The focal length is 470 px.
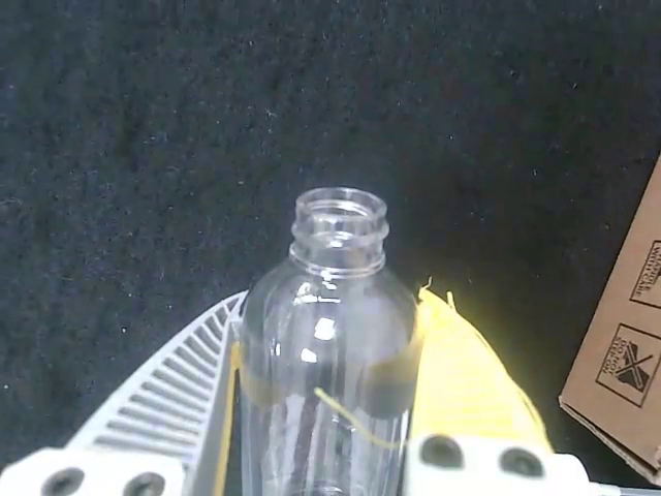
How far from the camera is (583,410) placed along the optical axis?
6.42 inches

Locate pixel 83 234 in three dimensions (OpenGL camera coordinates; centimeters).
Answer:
(-8.7, 0.3, -17.4)

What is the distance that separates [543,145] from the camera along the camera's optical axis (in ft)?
0.571

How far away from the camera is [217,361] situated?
0.104 meters

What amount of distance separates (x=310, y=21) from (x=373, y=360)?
127mm

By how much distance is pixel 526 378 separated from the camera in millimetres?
179

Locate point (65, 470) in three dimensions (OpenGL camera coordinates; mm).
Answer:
(-38, -34, -71)

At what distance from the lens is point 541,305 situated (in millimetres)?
178

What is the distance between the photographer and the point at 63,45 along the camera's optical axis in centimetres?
17.0

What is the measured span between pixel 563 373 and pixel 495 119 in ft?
0.328

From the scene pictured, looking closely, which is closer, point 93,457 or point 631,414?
point 93,457

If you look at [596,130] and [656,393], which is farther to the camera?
[596,130]

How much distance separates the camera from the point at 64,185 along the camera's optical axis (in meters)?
0.173

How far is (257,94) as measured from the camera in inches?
6.74

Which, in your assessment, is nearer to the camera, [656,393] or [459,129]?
[656,393]

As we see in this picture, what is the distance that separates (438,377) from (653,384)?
0.275 feet

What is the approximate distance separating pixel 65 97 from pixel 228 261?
84 mm
